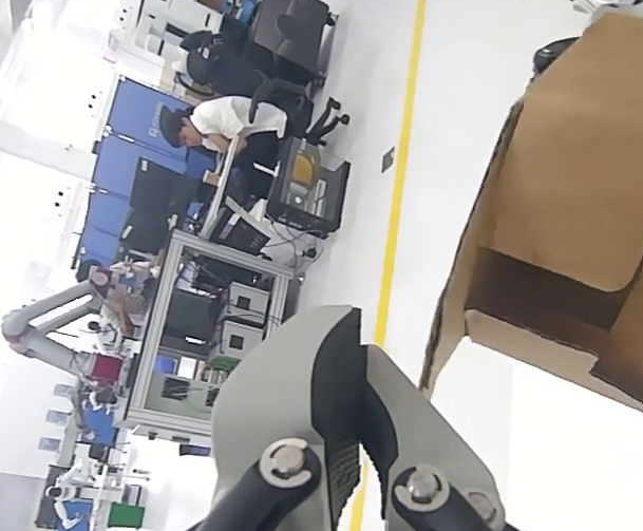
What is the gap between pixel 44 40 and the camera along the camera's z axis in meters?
8.245

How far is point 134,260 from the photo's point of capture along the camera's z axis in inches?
157.27

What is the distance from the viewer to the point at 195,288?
12.880ft

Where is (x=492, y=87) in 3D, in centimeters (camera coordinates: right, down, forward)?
(71.1, -73.6, 218.4)

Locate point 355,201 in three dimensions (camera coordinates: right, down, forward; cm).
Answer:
(20.6, -37.9, 313.0)

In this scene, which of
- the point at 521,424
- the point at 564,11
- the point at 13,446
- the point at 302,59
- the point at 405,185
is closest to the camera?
the point at 521,424

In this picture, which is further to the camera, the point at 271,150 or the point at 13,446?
the point at 13,446

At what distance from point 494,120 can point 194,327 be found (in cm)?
248.7

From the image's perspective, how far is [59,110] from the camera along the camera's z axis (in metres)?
8.092

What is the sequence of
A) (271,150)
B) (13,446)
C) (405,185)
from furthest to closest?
(13,446) → (271,150) → (405,185)

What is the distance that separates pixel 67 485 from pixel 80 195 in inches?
162.68

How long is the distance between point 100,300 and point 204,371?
0.905 meters

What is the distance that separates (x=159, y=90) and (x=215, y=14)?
3.367m

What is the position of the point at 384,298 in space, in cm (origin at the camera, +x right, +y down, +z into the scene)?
(30.6, 15.7, 243.4)

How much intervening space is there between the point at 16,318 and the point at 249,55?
8.442ft

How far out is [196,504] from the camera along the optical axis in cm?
438.8

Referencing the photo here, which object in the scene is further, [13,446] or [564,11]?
[13,446]

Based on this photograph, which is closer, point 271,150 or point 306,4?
point 271,150

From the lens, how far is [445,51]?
268.2cm

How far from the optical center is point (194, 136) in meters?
3.491

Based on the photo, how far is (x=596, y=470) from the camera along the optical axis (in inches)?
19.09

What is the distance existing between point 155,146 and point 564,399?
7.695m

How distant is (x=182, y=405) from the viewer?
3.067 m
